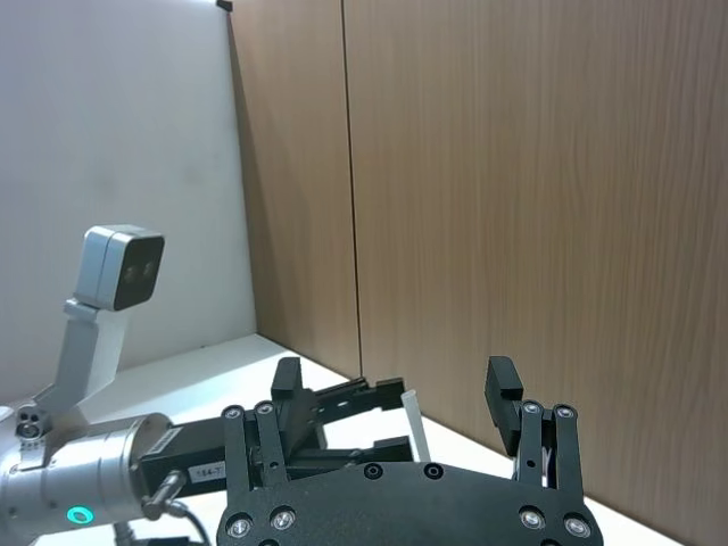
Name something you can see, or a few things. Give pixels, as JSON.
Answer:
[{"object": "straw", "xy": [415, 419]}]

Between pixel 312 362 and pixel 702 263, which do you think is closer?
pixel 702 263

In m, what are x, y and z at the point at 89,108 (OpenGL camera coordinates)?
(-0.493, 0.293, -0.787)

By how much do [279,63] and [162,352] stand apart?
2.060 ft

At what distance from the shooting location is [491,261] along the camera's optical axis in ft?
1.650

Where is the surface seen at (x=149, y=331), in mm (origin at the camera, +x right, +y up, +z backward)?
(-449, -121, -921)

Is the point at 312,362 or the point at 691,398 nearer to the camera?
the point at 691,398

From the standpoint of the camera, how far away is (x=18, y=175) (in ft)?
2.420

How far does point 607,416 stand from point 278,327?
690mm

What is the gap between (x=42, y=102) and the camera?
74.4cm

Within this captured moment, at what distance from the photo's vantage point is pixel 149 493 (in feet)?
0.806

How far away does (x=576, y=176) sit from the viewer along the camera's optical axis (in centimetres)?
41.4

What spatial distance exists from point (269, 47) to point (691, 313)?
2.509 feet

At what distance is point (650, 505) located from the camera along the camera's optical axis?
0.417m

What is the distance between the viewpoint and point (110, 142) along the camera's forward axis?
2.687 ft

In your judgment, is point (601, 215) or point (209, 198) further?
point (209, 198)

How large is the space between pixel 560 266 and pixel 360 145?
1.119 feet

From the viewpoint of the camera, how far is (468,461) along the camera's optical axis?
0.527 meters
